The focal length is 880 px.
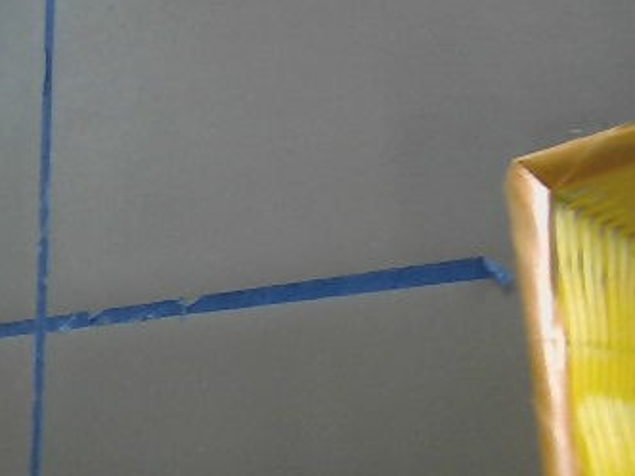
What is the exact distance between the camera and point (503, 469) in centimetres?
37.8

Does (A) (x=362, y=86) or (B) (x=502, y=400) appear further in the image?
(A) (x=362, y=86)

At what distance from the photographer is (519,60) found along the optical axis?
1.313 feet

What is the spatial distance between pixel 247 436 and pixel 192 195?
140 mm

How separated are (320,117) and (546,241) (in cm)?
17.9

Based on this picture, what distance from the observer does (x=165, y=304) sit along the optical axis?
19.82 inches

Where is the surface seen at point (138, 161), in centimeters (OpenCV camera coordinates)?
(-10.9, -4.7, 53.3)

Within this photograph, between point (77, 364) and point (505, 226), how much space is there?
0.285 meters

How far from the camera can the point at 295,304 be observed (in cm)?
45.1

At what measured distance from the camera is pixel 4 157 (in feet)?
2.016

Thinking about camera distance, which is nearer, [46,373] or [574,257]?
[574,257]

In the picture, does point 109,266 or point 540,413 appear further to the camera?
point 109,266

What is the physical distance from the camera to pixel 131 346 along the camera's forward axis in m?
0.515

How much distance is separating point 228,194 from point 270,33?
0.092 meters

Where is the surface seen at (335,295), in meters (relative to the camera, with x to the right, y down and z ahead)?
(0.009, 0.028, 0.438)

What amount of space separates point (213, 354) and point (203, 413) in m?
0.032

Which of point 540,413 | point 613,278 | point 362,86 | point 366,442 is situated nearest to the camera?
point 540,413

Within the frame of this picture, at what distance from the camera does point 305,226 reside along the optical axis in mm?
454

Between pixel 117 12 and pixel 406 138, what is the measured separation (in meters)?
0.243

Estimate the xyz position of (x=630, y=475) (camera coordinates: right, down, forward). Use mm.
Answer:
(104, 79, 307)

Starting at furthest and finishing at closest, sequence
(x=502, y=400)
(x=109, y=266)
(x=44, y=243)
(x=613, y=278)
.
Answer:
(x=44, y=243) > (x=109, y=266) > (x=502, y=400) > (x=613, y=278)

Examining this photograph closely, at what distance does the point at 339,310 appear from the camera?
0.436 m

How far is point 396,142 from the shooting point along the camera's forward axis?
0.431m
